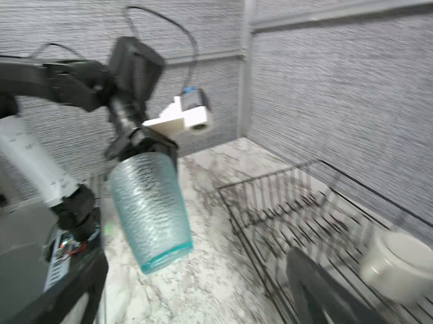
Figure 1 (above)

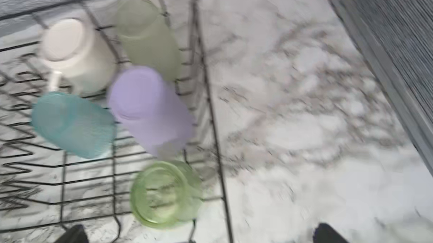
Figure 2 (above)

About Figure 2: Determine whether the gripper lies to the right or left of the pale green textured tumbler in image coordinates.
Right
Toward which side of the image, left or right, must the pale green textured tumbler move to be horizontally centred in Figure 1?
Right
